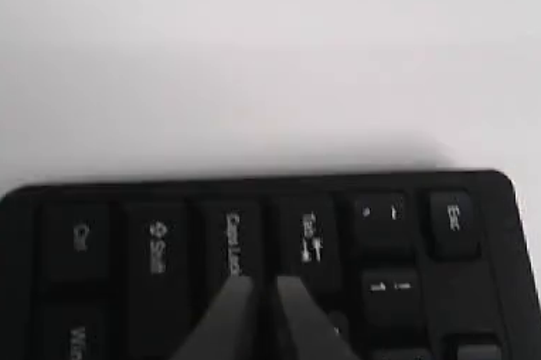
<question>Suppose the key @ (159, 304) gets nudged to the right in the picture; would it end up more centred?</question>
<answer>yes</answer>
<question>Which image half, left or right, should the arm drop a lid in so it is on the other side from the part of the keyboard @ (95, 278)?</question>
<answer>right</answer>
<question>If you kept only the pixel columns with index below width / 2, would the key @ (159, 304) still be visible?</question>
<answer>yes</answer>
